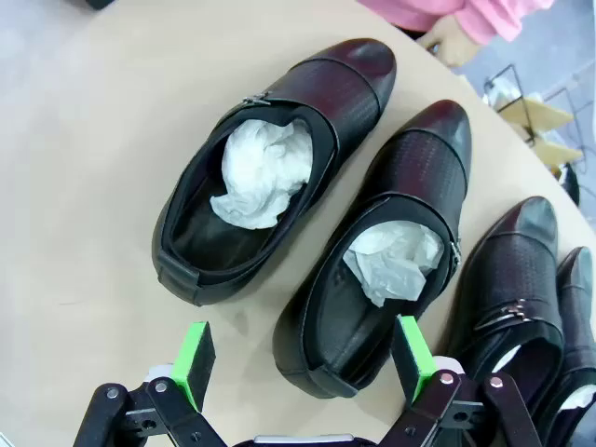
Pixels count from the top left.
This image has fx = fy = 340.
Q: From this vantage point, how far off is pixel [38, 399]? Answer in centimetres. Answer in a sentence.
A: Pixel [38, 399] has a depth from the camera of 20.8 centimetres.
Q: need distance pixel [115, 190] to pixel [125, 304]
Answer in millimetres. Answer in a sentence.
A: The Euclidean distance from pixel [115, 190] to pixel [125, 304] measures 92 millimetres.
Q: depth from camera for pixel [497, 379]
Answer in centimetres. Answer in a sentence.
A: From the viewpoint of this photo, pixel [497, 379] is 8.4 centimetres away.
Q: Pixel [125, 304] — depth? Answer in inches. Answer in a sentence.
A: Pixel [125, 304] appears at a camera distance of 9.4 inches.
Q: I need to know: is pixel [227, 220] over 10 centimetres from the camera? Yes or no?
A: yes
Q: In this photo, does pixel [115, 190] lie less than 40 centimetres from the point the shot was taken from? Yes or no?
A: yes
